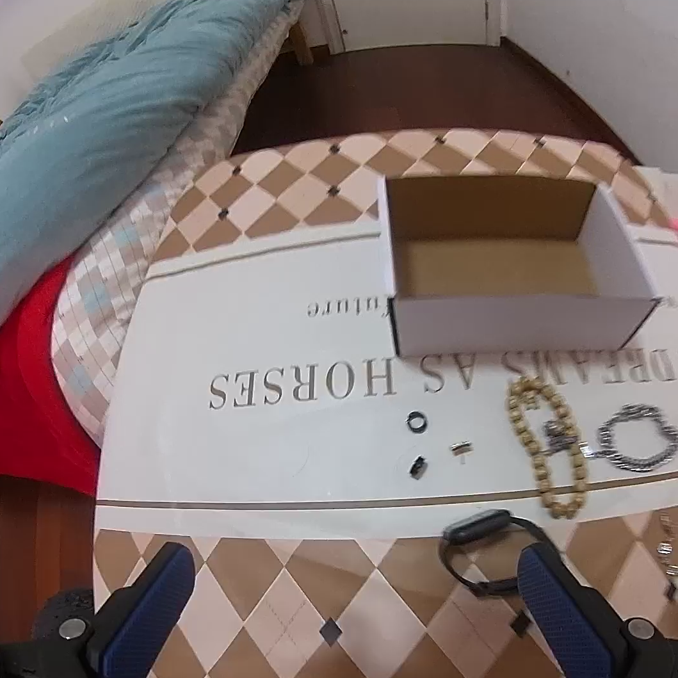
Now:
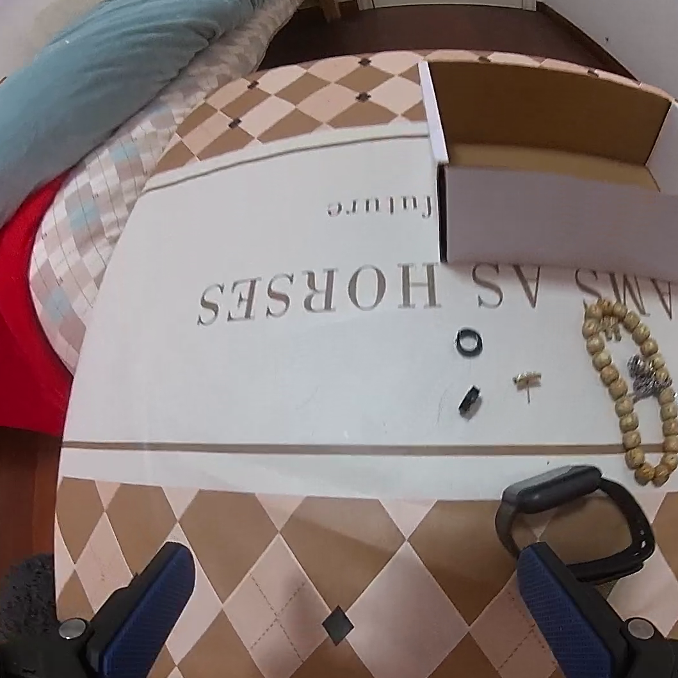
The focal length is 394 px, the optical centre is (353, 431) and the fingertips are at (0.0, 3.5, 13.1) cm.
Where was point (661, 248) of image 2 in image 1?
[574, 330]
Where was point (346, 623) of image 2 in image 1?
[336, 630]
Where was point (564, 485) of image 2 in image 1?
[483, 524]
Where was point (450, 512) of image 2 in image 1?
[407, 546]
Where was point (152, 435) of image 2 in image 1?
[178, 495]
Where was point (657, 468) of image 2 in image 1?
[566, 506]
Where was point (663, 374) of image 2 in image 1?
[573, 432]
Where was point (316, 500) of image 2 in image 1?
[310, 542]
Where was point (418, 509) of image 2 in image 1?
[383, 545]
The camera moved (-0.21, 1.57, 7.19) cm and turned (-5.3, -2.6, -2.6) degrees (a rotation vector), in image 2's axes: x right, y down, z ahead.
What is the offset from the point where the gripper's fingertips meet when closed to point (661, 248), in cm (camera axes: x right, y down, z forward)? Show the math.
In image 1: (574, 330)
Lens distortion: too large to triangulate
Depth ~ 14.5 cm
Right of the camera ~ 16.5 cm
Down from the camera ~ -9.8 cm
From the fingertips = (right, down, depth) - fingertips = (16.5, -9.8, 14.5) - (0.0, 3.5, 13.1) = (16.5, -13.3, 1.4) cm
Would closing now pinch that exact spot? no
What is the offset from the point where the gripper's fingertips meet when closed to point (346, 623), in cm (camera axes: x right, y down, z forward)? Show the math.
In image 1: (336, 630)
Lens distortion: too large to triangulate
Depth ~ 16.7 cm
Right of the camera ~ -0.3 cm
Down from the camera ~ 8.9 cm
From the fingertips = (right, down, depth) - fingertips = (-0.3, 8.9, 16.7) - (0.0, 3.5, 13.1) = (-0.3, 5.4, 3.6) cm
Would closing now pinch that exact spot? no
